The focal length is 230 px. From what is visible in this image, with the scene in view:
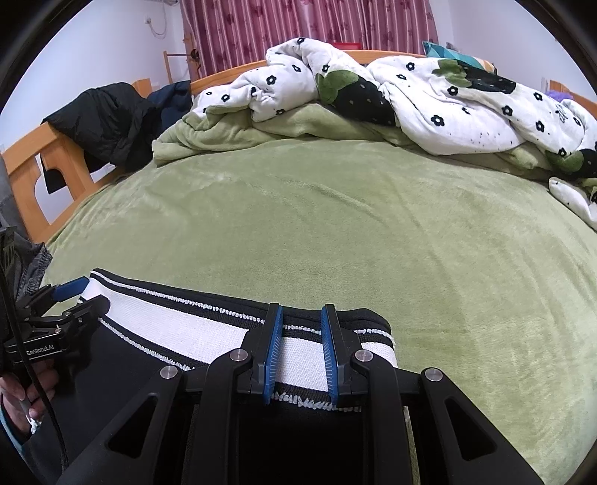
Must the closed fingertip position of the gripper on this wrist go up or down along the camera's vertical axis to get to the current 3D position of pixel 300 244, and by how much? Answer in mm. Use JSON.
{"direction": "up", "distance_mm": 46}

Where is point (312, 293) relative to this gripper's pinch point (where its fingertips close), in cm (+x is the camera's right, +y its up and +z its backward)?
(0.7, 0.5, -5.1)

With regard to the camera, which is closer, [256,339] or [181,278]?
[256,339]

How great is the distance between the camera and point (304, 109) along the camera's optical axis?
450mm

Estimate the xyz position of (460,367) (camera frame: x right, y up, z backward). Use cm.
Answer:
(10.7, -7.7, -11.5)

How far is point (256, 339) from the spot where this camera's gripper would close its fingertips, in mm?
45

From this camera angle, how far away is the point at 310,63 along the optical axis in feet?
1.33

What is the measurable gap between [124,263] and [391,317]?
325 millimetres

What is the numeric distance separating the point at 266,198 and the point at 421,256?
0.682 ft

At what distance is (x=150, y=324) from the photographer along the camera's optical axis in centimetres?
12.0

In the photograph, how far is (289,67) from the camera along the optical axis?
394 millimetres

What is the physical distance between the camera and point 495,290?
15.0 centimetres

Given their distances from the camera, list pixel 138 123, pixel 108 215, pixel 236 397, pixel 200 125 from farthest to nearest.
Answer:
pixel 138 123 > pixel 200 125 > pixel 108 215 > pixel 236 397

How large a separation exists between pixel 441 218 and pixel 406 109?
0.888ft

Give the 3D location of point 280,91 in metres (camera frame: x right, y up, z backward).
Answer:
(-0.049, 0.356, -0.412)

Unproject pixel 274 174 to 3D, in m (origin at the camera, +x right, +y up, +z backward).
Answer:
(-0.047, 0.129, -0.357)

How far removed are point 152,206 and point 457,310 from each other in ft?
1.57

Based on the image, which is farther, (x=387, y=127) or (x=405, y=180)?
(x=387, y=127)

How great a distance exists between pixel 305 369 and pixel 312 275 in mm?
105

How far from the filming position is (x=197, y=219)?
292 millimetres

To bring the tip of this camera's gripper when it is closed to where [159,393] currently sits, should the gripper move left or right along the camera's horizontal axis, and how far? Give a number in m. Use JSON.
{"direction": "left", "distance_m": 0.049}

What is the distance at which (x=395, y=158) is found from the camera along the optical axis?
1.184ft

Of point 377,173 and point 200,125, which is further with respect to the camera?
point 200,125

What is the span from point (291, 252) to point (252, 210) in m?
0.10

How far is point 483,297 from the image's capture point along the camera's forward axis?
0.489 feet

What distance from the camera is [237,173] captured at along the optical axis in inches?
15.36

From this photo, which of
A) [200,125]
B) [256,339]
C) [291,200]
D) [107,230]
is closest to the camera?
[256,339]
